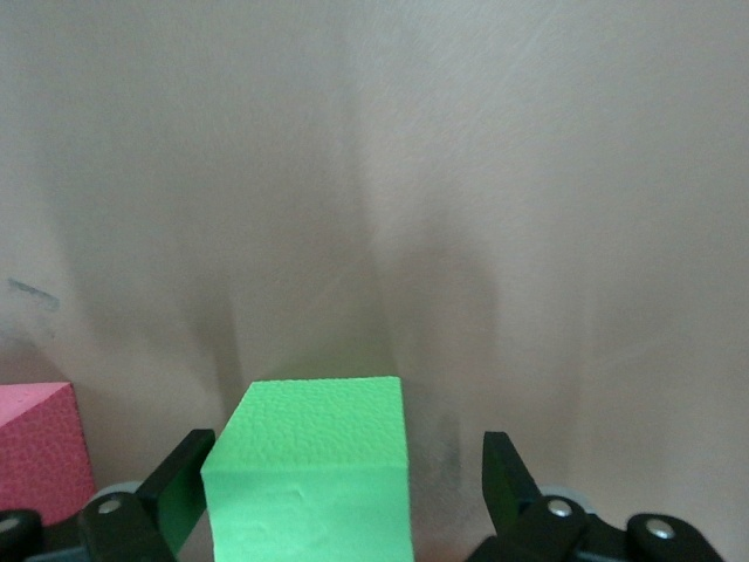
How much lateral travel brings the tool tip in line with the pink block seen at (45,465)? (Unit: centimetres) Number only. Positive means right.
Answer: -11.3
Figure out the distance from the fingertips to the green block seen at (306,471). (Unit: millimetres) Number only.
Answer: 43
